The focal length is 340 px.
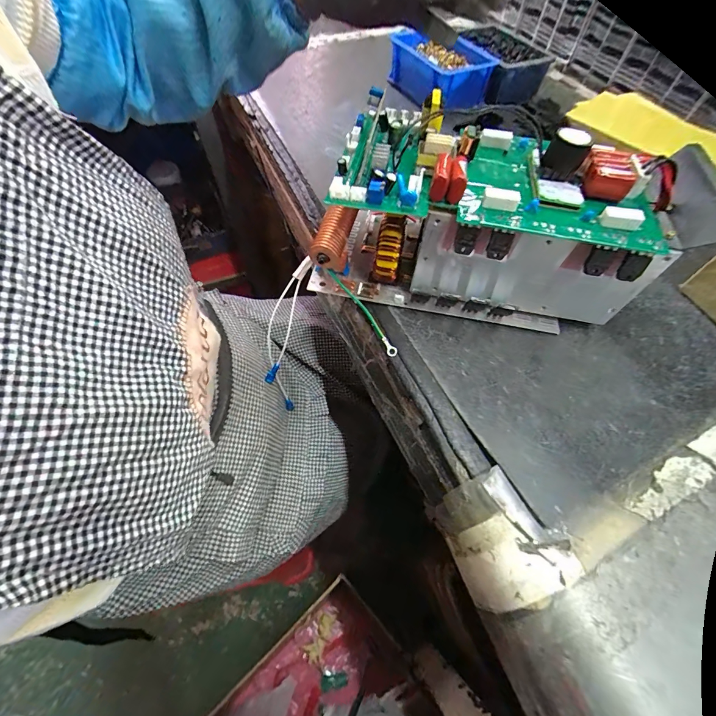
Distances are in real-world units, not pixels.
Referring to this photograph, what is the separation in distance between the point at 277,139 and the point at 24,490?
46.4 cm

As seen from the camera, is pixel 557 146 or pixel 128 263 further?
pixel 557 146

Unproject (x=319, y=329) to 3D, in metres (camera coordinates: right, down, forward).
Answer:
(-0.051, -0.038, 0.453)

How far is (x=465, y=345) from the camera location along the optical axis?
29.2 cm

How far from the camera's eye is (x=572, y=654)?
18.8 centimetres

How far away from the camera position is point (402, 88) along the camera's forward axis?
0.512 metres

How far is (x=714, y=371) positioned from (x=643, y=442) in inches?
4.52

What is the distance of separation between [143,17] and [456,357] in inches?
14.56

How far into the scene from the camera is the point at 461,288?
29.5 centimetres

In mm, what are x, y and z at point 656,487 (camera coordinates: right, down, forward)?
(204, 88, 235)

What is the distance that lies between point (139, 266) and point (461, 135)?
0.235 m

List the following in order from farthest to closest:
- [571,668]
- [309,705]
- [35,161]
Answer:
[309,705], [571,668], [35,161]

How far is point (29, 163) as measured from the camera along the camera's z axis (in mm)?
156

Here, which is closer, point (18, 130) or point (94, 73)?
point (18, 130)

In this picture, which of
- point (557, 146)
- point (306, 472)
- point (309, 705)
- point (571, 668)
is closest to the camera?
point (571, 668)

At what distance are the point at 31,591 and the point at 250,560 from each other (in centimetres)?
23.7

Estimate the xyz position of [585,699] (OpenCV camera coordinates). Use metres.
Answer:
(0.119, 0.180, 0.181)

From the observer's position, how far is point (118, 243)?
0.189m

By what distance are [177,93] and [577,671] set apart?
0.521m

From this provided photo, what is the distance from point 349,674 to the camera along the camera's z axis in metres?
0.740

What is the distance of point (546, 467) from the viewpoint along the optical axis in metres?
0.236

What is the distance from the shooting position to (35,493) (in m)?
0.141

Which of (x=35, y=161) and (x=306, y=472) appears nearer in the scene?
(x=35, y=161)
